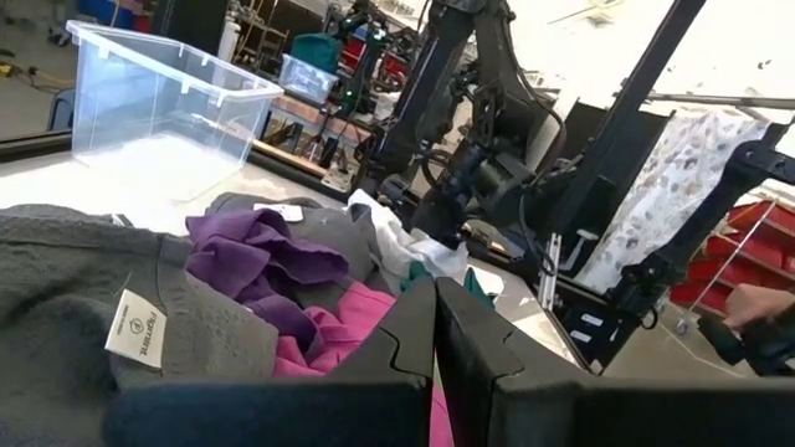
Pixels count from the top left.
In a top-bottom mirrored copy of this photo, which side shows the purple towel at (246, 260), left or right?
Left.
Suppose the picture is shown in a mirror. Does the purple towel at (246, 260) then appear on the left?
No.
